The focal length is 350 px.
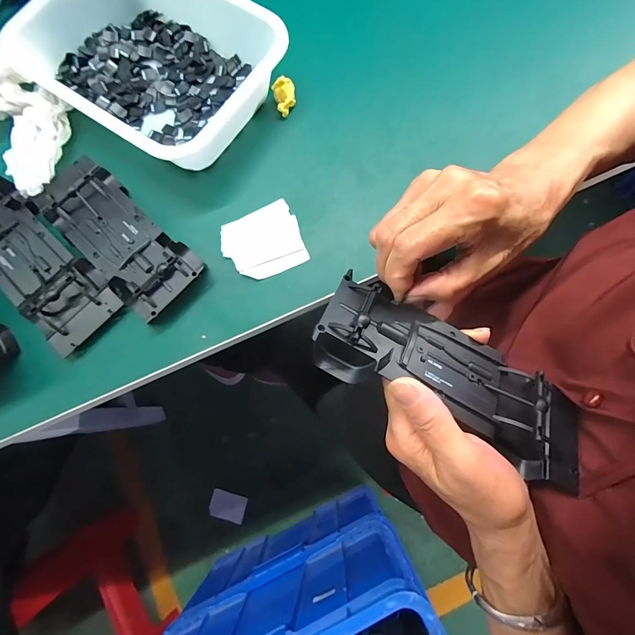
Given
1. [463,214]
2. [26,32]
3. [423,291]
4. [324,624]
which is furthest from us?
[324,624]

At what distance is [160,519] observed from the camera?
94.4 cm

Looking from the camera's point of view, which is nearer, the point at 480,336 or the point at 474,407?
the point at 474,407

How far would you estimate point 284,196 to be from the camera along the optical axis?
14.39 inches

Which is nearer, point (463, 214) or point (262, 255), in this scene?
point (463, 214)

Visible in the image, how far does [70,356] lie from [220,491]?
782 millimetres

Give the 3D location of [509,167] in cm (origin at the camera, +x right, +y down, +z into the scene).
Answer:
(14.0, -10.9, 25.5)

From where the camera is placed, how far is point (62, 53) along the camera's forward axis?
1.237 feet

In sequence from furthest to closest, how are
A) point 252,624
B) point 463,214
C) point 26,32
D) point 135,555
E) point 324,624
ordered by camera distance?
1. point 135,555
2. point 252,624
3. point 324,624
4. point 26,32
5. point 463,214

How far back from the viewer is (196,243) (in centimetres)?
35.3

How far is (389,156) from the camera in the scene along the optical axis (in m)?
0.372

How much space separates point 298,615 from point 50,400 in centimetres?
46.6

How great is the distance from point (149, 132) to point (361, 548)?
0.733 metres

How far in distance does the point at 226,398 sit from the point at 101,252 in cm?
73.5

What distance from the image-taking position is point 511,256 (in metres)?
0.236

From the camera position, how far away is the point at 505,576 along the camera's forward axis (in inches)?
8.92

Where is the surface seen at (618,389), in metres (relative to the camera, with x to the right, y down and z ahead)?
(0.189, 0.046, 0.221)

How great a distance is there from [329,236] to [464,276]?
0.158 metres

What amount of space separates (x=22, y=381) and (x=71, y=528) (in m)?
0.768

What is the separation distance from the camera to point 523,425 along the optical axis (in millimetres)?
220

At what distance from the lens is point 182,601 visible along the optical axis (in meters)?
0.905

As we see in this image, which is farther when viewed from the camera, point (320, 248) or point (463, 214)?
point (320, 248)

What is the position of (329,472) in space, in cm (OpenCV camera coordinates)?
(3.5, 43.6, 98.5)
